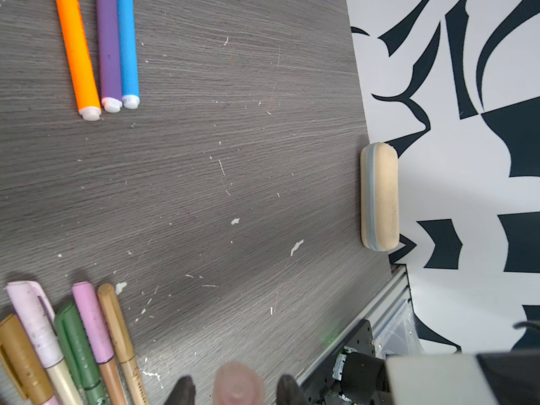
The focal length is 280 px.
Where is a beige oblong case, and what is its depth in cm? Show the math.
Position in the image: (378, 155)
Opposite edges: (360, 197), (397, 196)
Size in pixels = sqrt((397 - 360)^2 + (197 - 196)^2) = 37 px
Actual size: about 6.1 cm
Depth = focal length * actual size / size in pixels = 280 * 6.1 / 37 = 46.2 cm
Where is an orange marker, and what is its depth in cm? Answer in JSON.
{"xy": [85, 88], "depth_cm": 20.4}
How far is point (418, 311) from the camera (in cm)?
62.3
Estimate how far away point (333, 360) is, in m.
0.401
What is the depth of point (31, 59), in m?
0.194
